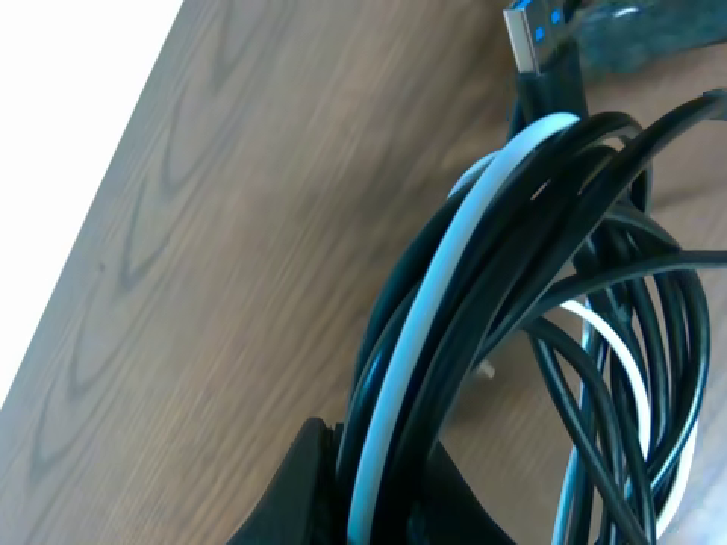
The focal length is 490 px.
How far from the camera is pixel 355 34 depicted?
354 millimetres

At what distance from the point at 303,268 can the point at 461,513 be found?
0.279m

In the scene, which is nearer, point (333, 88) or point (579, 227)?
point (579, 227)

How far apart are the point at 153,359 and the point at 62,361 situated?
0.126 meters

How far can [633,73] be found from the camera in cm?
25.3

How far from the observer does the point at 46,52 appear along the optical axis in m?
0.405

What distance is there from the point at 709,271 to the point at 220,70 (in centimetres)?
38.6

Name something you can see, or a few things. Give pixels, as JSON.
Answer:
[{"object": "white cable", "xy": [408, 348]}, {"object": "cables", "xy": [486, 303]}, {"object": "metal plug", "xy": [535, 35]}]

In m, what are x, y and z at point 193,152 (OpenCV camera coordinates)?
(-0.145, -0.102, 0.418)

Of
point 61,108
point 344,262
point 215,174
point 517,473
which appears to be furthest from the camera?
point 61,108

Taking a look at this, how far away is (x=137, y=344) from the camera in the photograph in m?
0.404

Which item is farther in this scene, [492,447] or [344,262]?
[344,262]

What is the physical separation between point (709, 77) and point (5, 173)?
510 millimetres

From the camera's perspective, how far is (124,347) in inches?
16.19

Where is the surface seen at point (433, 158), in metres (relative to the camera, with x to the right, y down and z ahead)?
(0.043, -0.070, 0.302)

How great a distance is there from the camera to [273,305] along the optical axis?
341 millimetres

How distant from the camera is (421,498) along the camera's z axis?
6.6 centimetres

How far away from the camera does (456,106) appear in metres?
0.301
